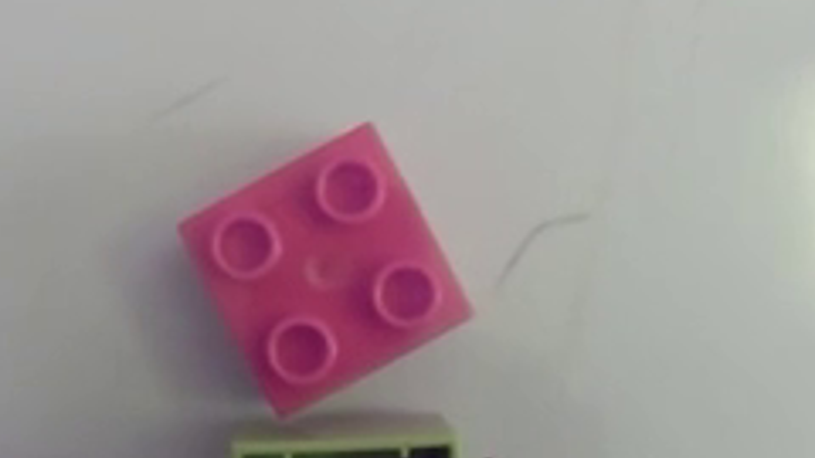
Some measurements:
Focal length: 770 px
Quick one: is the pink brick under 0.6 inches wide?
a. Yes
b. No
b.
Estimate how far from the lens the pink brick is.
a. 2.4 inches
b. 7.3 inches
c. 12.6 inches
d. 4.2 inches
d.
